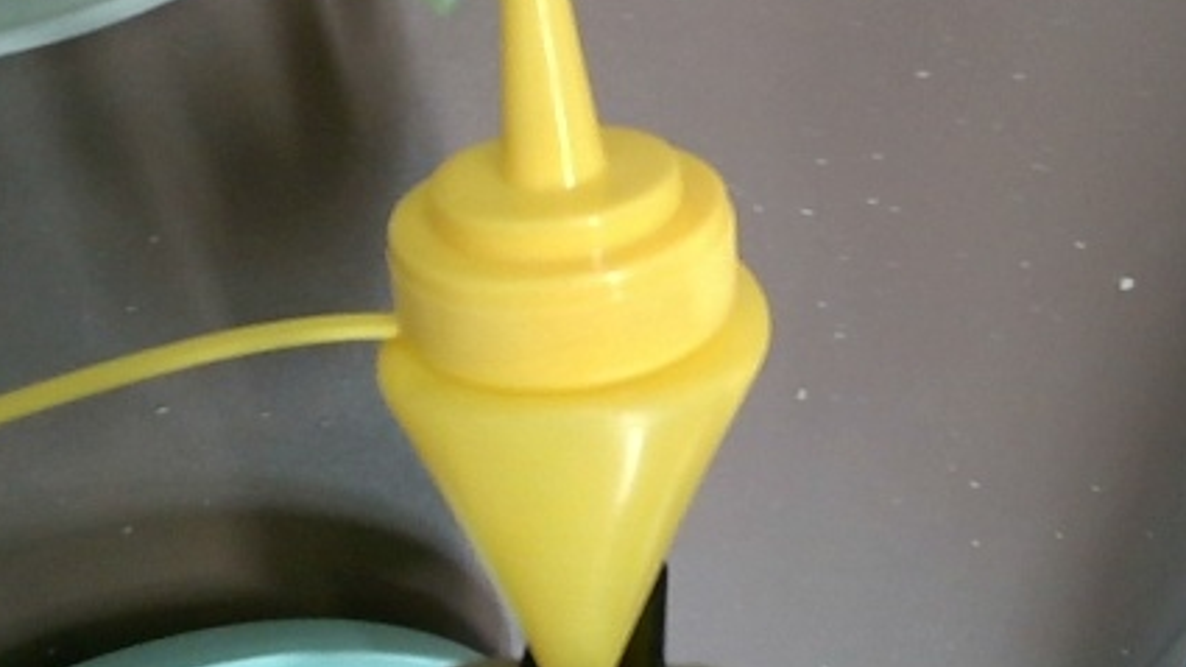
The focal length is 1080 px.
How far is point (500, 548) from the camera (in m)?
0.12
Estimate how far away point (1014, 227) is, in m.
0.31
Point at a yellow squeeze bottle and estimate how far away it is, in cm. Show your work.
Pixel: (576, 353)
Edges: (400, 332), (717, 440)
Apparent size = √((717 − 400)² + (440 − 332)²) = 335 px
True size ≈ 3.8 cm
Depth = focal length × true size ÷ apparent size = 1080 × 3.8 ÷ 335 = 12.3 cm
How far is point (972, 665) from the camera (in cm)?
45.5
